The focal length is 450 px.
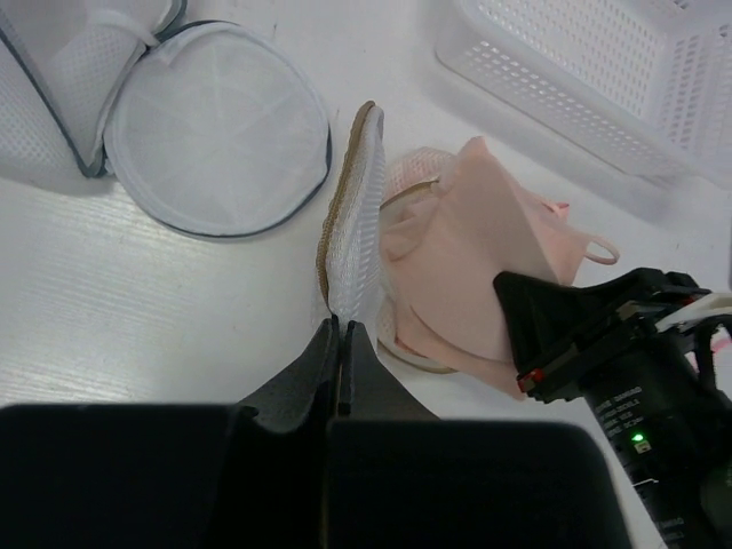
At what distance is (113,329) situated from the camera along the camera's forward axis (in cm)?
32.6

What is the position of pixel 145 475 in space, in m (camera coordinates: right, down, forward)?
(-0.015, 0.014, 0.030)

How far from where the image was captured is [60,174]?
286 millimetres

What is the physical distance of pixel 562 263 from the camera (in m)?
0.298

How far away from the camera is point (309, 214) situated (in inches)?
14.91

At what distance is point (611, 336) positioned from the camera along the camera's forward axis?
0.729ft

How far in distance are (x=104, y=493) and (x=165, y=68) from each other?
0.355 m

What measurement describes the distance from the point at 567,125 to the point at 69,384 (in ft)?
1.597

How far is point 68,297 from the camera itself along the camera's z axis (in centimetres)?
31.7

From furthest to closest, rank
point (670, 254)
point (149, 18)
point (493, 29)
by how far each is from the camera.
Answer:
point (670, 254), point (493, 29), point (149, 18)

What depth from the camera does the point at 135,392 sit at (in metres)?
0.329

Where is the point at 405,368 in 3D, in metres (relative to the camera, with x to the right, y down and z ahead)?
(0.037, 0.082, 0.404)

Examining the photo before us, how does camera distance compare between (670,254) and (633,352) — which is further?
(670,254)

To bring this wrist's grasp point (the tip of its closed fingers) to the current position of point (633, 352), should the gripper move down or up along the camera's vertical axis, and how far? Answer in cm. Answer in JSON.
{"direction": "down", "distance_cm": 2.1}

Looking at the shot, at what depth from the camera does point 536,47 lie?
46.8 cm

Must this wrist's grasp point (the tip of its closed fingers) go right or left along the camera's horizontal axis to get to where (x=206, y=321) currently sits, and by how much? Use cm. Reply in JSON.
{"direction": "left", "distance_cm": 11.7}

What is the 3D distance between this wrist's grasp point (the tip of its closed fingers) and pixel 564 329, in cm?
17.9

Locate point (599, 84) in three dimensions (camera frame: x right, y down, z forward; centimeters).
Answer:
(26.4, -21.7, 49.7)

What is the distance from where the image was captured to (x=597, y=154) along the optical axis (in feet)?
1.582

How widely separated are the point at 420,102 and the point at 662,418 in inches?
12.80

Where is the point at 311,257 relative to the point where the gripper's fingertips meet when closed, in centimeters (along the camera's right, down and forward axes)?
(-3.9, -3.4, 22.9)

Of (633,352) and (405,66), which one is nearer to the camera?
(633,352)

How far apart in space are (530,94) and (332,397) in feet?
1.341

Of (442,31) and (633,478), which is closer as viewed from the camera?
(633,478)

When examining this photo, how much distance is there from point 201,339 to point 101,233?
0.349 feet

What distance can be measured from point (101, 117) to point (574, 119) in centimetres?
39.8

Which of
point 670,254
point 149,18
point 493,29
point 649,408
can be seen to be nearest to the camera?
point 649,408
